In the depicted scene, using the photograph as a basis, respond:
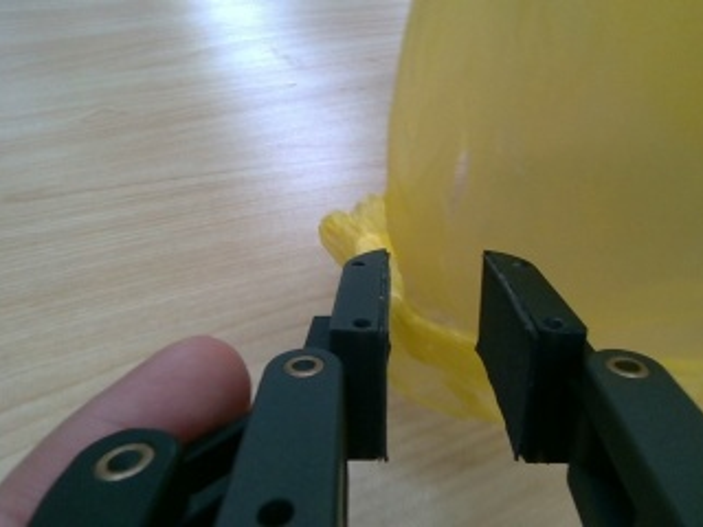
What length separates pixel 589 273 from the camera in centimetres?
18.8

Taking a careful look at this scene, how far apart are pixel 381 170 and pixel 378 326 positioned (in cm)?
15.9

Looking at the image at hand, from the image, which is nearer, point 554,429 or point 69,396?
point 554,429

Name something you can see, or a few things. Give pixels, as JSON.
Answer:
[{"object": "bag", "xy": [640, 165]}]

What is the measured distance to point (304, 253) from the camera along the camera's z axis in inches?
7.50

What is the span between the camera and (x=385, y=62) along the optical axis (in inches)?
11.87

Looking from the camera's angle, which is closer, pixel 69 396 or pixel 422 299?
pixel 69 396

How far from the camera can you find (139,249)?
192mm

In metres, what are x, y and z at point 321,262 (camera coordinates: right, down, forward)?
(-0.011, 0.000, 0.187)

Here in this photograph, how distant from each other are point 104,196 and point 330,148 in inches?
4.07

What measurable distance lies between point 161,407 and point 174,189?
0.17 m

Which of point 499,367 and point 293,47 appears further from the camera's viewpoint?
point 293,47

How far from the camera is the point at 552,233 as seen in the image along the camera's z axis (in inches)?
7.96

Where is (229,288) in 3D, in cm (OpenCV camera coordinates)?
(-4.4, 0.9, 17.9)

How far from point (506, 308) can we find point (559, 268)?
0.12 meters

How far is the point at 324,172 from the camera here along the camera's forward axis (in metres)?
0.23

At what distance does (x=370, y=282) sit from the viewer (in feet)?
0.31

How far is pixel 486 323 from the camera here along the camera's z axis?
10.2 centimetres
